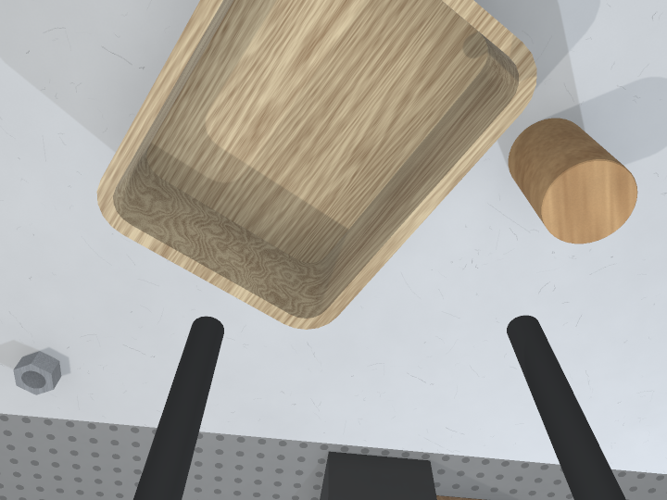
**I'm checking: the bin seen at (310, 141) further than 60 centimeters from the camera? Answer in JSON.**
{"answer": false}

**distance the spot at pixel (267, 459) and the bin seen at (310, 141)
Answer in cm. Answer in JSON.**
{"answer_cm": 148.1}

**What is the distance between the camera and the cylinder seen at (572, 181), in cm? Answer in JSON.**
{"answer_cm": 26.7}

